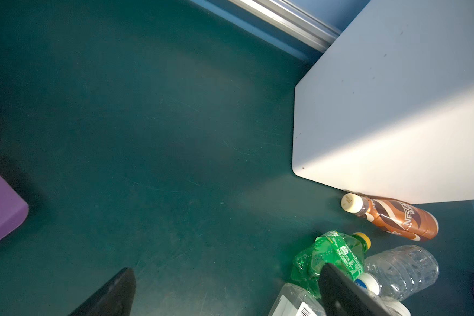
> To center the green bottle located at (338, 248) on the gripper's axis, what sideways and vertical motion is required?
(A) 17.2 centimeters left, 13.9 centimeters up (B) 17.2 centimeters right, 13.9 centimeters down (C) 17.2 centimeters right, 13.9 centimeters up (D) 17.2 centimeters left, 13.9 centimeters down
(B)
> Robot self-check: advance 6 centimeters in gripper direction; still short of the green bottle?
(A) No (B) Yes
(B)
